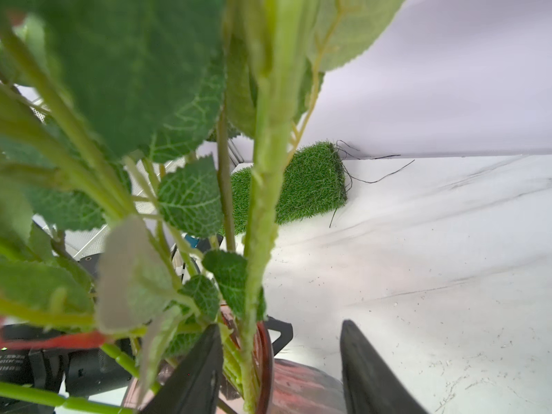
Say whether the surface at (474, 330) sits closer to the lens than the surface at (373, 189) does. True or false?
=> true
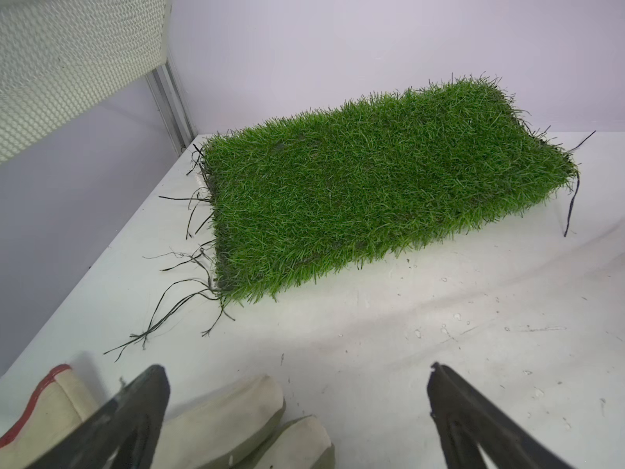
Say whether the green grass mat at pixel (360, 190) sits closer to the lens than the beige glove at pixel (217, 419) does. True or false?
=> false
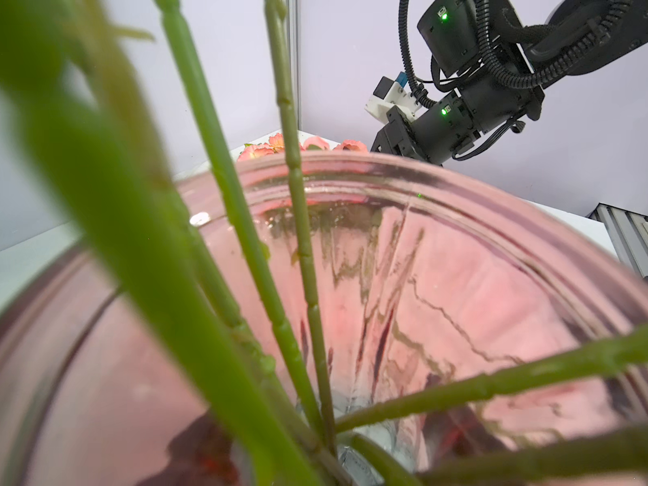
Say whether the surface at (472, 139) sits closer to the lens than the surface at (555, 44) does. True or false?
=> false
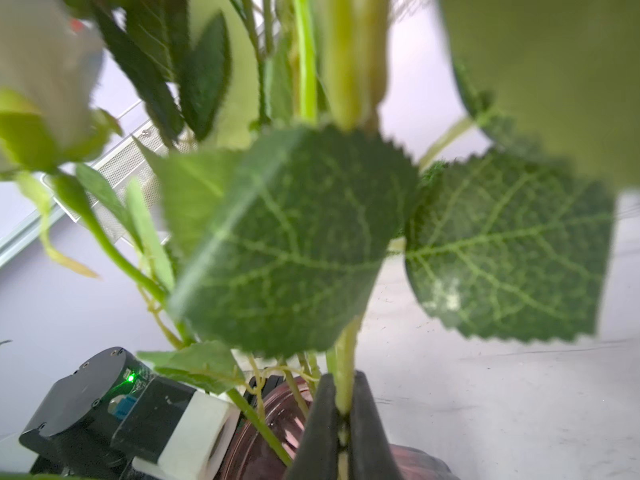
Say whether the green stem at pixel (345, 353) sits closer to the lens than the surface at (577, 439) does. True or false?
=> true
